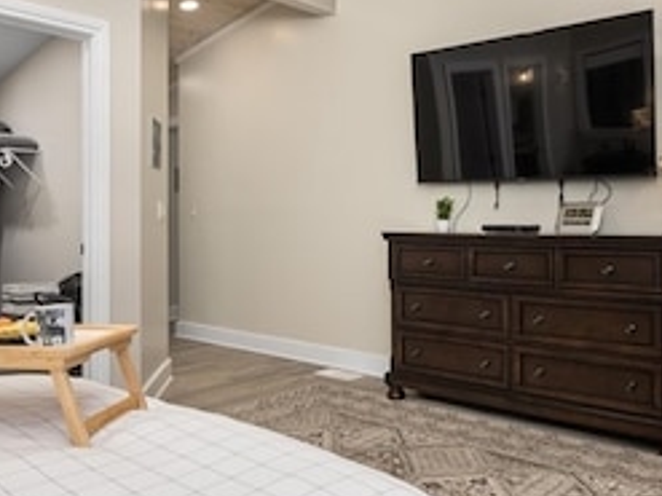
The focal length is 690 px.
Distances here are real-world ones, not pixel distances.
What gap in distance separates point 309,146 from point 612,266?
259 centimetres

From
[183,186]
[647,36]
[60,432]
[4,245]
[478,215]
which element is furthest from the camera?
[183,186]

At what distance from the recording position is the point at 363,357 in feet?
16.2

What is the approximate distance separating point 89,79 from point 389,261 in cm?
199

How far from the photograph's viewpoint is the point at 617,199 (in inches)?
148

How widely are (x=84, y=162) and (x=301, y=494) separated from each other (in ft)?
9.31

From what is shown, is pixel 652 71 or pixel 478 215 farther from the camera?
pixel 478 215

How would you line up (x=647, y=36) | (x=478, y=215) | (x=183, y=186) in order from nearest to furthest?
(x=647, y=36) < (x=478, y=215) < (x=183, y=186)

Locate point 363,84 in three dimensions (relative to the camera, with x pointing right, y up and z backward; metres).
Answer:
(0.22, 1.17, -4.87)

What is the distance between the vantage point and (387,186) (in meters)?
4.76

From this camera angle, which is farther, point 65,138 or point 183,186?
point 183,186

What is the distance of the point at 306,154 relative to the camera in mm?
5263

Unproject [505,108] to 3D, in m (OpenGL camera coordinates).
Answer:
(1.00, 0.81, -3.97)

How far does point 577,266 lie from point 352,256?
189cm

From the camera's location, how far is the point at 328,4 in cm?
490

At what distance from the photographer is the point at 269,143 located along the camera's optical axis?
18.1ft

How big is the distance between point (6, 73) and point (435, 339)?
12.2 ft

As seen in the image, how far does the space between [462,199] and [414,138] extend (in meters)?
0.54

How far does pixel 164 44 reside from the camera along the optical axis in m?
4.23

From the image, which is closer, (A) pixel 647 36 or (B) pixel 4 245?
(A) pixel 647 36

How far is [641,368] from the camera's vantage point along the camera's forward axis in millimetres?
3245

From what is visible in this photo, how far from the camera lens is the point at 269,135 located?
551 cm

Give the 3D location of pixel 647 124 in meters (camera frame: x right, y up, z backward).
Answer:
(1.58, 0.62, -3.46)
